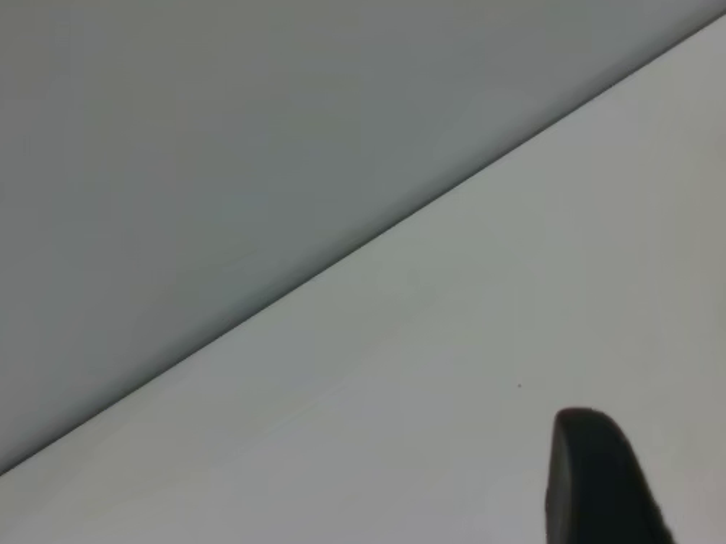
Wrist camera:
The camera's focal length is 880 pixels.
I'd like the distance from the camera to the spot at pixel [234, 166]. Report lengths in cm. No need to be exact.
46 centimeters
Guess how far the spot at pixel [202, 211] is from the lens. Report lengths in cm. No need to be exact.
47 centimeters
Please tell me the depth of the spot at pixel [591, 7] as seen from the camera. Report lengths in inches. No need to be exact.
20 inches
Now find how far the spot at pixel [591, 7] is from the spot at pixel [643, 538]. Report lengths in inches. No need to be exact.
19 inches
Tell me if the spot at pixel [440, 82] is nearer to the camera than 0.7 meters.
yes
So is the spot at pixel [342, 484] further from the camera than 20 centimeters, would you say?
yes
